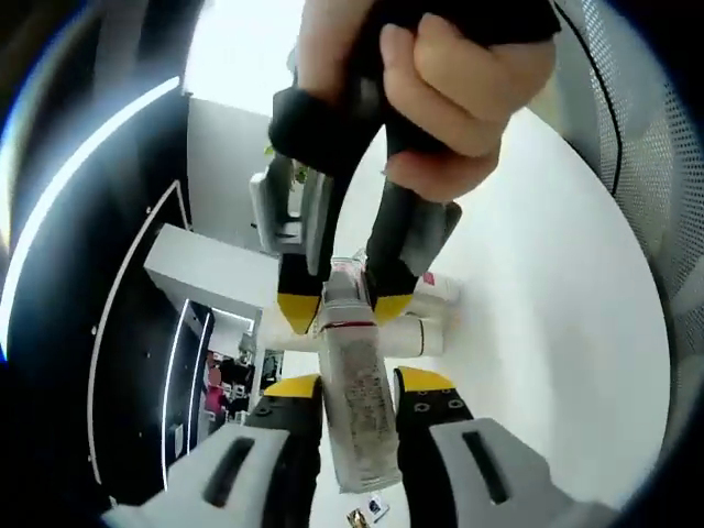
| the spot at <294, 446> depth from viewpoint | 2.2 inches. |
| the spot at <198, 193> depth (from camera) | 110.6 inches. |
| distance camera to the spot at <419, 340> | 8.7 inches. |
| depth of the spot at <347, 420> | 3.4 inches. |
| distance camera to the spot at <465, 237> | 9.8 inches. |
